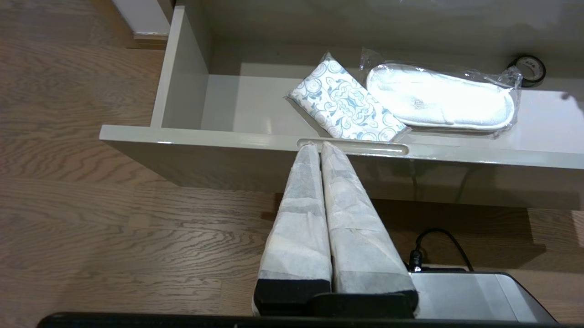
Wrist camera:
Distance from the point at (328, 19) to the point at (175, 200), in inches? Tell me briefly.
Just about 26.7 inches.
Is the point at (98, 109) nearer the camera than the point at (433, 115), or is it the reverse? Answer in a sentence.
The closer one is the point at (433, 115).
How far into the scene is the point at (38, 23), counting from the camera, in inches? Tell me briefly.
Looks like 43.6 inches.
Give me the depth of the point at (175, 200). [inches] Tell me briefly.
About 36.2 inches from the camera.
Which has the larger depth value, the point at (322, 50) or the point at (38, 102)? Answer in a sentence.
That's the point at (38, 102).
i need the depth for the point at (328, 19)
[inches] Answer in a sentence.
The point at (328, 19) sits about 21.8 inches away.
